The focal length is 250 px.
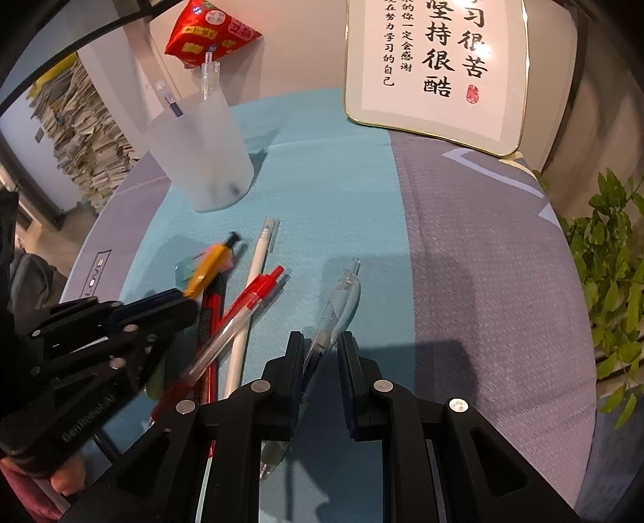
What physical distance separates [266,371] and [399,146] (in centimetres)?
21.9

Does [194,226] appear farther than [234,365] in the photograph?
Yes

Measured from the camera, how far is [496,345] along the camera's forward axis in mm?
111

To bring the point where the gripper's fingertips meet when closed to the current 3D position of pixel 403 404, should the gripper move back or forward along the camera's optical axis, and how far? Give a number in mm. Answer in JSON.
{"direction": "back", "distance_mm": 62}

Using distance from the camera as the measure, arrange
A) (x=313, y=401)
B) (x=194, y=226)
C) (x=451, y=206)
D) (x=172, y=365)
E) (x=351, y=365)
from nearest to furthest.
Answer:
(x=351, y=365)
(x=313, y=401)
(x=172, y=365)
(x=451, y=206)
(x=194, y=226)

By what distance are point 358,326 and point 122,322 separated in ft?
0.425

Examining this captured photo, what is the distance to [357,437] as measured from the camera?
6.7cm

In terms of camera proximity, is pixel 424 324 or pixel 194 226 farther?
pixel 194 226

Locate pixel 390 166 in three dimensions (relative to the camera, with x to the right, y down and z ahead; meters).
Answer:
(0.060, -0.092, 0.192)

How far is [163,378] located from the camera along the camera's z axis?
129mm

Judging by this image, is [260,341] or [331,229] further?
[331,229]

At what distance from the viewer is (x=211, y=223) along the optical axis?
197 millimetres

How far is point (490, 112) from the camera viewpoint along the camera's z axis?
15.8 centimetres

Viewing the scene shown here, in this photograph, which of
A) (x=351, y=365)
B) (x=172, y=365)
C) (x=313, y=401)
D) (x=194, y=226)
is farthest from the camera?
(x=194, y=226)

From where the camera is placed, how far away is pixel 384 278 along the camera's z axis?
5.71 inches

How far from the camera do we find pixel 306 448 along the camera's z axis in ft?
0.344

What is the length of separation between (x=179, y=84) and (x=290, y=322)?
733mm

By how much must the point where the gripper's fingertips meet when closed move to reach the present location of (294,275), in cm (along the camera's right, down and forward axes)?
(-1.7, -3.6, 2.8)

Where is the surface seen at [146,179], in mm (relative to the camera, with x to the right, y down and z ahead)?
(-255, -139, 278)

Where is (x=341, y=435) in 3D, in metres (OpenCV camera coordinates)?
(0.011, 0.081, 0.106)

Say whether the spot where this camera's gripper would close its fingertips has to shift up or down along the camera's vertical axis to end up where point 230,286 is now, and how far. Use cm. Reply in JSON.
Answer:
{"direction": "up", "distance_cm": 2.9}

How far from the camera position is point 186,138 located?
13.7 centimetres

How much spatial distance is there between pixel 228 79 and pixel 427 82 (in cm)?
53.5

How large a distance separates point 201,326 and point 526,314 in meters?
0.206

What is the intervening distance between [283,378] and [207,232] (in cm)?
15.6

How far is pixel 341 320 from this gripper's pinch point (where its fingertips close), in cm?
1.6

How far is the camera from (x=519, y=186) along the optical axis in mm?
160
